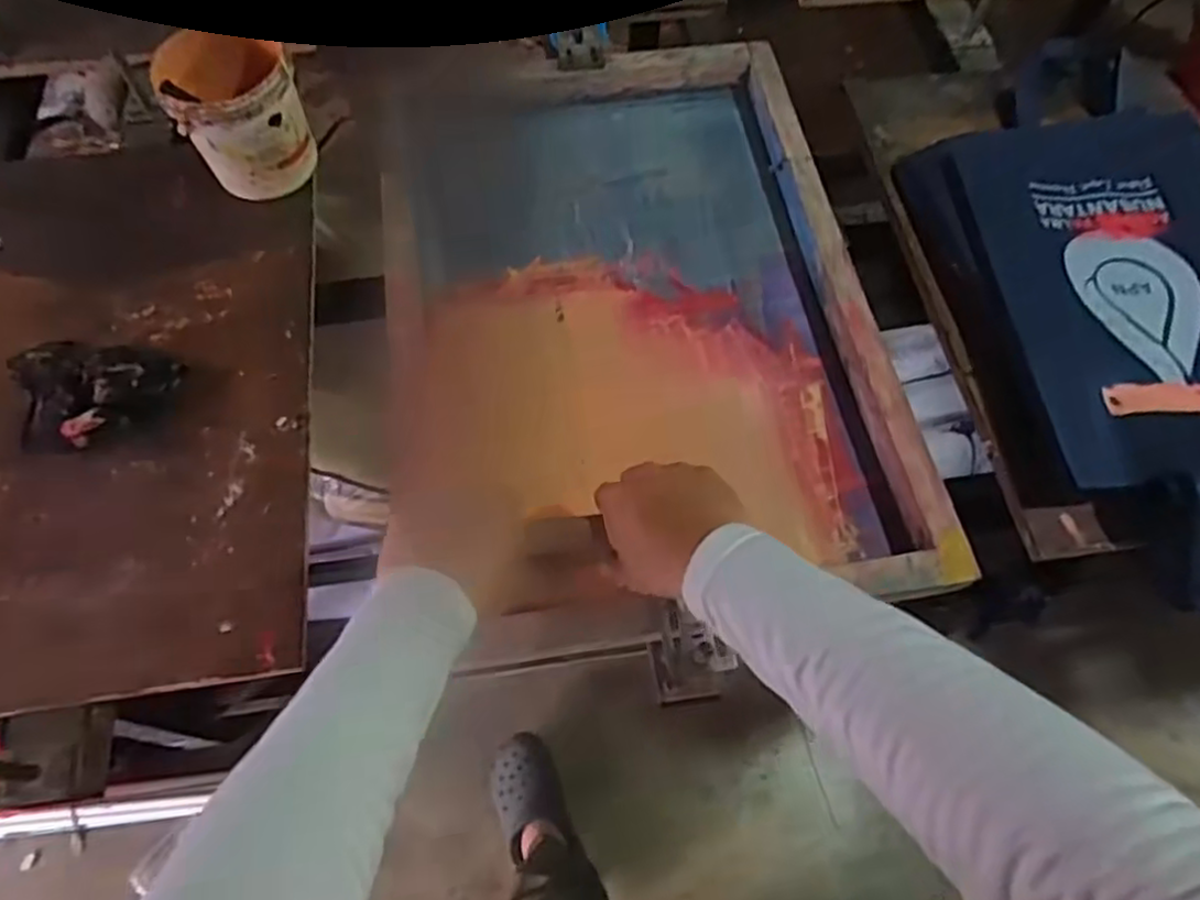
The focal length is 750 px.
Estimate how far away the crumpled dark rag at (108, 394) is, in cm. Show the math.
Endpoints: (6, 366), (187, 366)
Actual span ~ 16.4 cm
Span in pixels = 187 - 6 = 181 px
Distance = focal length * actual span / span in pixels = 750 * 16.4 / 181 = 68.0 cm
